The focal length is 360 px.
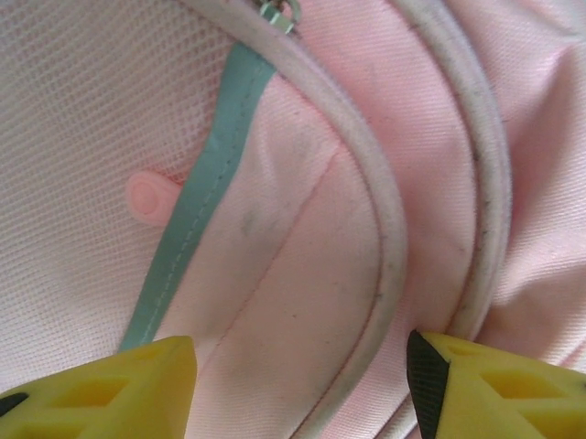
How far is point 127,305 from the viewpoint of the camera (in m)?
0.103

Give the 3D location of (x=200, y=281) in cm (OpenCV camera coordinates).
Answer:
(-2.6, 1.6, 9.6)

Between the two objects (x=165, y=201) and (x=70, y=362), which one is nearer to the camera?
(x=165, y=201)

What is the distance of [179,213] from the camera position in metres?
0.088

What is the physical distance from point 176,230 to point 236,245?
0.016 meters

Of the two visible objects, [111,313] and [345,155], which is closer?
[345,155]

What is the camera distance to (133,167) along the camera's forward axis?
0.291 ft

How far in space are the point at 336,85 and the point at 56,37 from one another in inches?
2.65

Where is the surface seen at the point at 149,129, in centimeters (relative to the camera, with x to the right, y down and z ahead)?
(-3.5, -2.1, 8.4)

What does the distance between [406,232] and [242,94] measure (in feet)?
0.163

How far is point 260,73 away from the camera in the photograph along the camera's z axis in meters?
0.075

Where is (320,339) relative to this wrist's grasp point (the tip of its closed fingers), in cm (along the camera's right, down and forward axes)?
(0.5, -0.1, 0.4)

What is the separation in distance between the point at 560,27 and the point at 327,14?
4.9 cm

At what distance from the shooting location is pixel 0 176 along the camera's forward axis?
93 mm

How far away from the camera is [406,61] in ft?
0.251

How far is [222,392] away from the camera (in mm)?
106

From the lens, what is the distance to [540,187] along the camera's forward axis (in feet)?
0.261

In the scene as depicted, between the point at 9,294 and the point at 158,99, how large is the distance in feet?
0.242

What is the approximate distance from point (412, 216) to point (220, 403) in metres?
0.079

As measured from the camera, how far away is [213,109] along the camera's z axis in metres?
0.079

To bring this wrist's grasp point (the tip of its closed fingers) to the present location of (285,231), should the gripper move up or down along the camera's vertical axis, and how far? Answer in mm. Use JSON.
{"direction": "up", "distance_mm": 31}

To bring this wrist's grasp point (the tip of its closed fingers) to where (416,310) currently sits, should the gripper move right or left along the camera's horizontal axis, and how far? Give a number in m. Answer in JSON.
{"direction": "right", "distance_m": 0.030}

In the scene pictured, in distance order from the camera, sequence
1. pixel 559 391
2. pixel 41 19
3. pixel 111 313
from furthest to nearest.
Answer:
pixel 111 313 → pixel 41 19 → pixel 559 391

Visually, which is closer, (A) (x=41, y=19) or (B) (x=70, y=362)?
(A) (x=41, y=19)

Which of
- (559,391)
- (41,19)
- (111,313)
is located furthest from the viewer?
(111,313)

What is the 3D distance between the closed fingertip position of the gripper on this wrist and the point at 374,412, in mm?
30

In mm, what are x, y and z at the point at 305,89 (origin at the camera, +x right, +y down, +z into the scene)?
(2, -28, 76)
